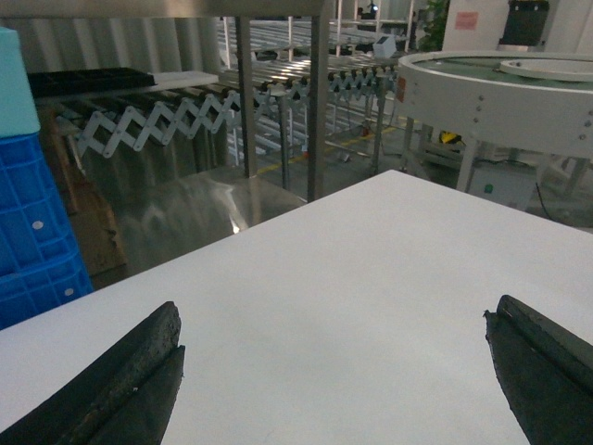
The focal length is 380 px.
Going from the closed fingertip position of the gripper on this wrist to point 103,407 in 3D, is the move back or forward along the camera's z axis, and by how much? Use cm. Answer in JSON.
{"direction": "back", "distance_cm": 2.8}

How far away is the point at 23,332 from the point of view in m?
0.431

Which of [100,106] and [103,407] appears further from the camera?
[100,106]

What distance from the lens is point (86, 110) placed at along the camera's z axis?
4.093 ft

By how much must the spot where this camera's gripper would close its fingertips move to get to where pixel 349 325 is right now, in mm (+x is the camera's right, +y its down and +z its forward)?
(45, 89, 348)

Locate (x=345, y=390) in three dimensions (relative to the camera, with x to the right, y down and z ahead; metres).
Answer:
(0.040, 0.156, 0.369)

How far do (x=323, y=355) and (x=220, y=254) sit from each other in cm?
25.0

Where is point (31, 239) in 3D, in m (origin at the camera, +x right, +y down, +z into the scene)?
(-0.317, 0.008, 0.432)

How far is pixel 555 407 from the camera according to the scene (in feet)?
0.252

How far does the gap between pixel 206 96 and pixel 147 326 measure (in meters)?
1.573

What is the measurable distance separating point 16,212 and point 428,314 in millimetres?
492

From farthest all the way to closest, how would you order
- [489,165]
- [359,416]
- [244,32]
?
[489,165] → [244,32] → [359,416]

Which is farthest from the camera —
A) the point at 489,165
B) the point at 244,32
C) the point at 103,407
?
the point at 489,165

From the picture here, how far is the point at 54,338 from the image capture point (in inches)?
16.63

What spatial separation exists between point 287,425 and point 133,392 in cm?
29.0

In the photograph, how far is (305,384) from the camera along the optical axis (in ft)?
1.227

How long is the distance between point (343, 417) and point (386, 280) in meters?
0.229

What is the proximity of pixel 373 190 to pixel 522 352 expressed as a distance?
0.732 metres

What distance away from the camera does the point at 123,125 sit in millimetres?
1304

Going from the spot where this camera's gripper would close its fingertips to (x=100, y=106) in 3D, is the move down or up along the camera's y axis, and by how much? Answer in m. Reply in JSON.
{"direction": "up", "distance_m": 0.467}

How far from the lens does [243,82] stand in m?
1.311

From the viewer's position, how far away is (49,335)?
42.7 cm

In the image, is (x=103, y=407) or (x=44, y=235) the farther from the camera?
(x=44, y=235)

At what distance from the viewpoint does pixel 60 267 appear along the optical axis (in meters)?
0.462

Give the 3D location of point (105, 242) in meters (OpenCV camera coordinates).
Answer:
(-0.483, 0.023, 0.903)

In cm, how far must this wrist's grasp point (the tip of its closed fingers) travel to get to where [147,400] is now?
4.9

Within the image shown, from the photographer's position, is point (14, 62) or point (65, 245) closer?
point (14, 62)
